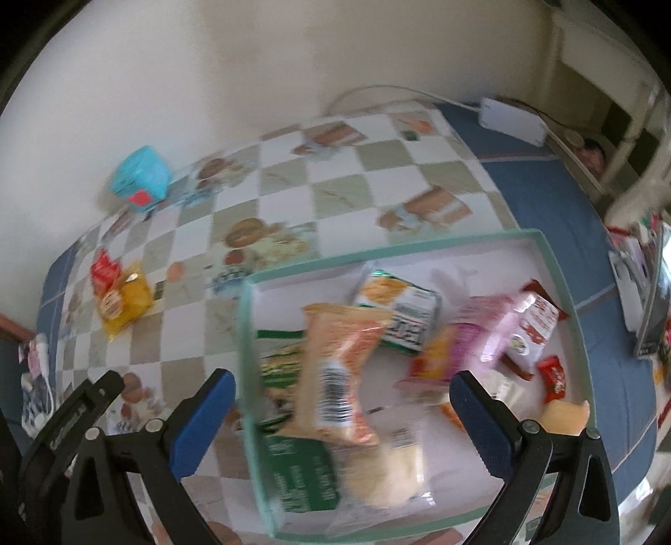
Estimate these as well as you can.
How much distance separates the camera from the shallow green-rimmed tray at (545, 247)?
The shallow green-rimmed tray at (545, 247) sits about 0.192 meters away.
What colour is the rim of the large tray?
The rim of the tray is pale green.
Please compute the straight-line distance between point (201, 300) and the orange packet at (340, 369).
Roughly 0.190 meters.
Quick one: depth of the small red sweet at (554, 373)?
I'd say 0.161 meters.
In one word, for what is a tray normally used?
Carrying
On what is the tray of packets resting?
On a checked, patterned cloth
